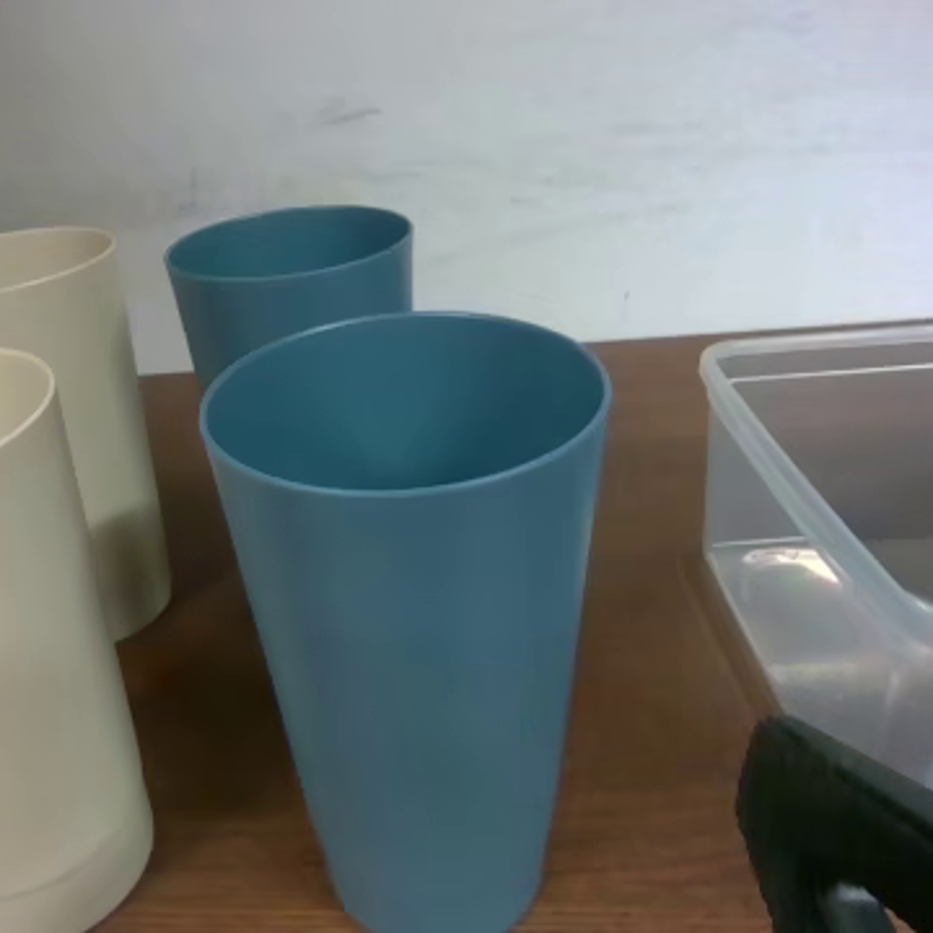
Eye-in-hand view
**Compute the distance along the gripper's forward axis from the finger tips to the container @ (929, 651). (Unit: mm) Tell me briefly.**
98 millimeters from the fingertips.

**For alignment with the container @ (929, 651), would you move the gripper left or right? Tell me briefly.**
Right.

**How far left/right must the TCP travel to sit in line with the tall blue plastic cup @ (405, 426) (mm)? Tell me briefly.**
17 millimeters to the right, approximately.

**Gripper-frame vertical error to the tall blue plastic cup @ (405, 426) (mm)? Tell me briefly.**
Move the gripper 23 millimeters down.

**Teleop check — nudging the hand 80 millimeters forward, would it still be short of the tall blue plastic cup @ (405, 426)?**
Yep

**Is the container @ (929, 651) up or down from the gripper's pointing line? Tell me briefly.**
Shift down.

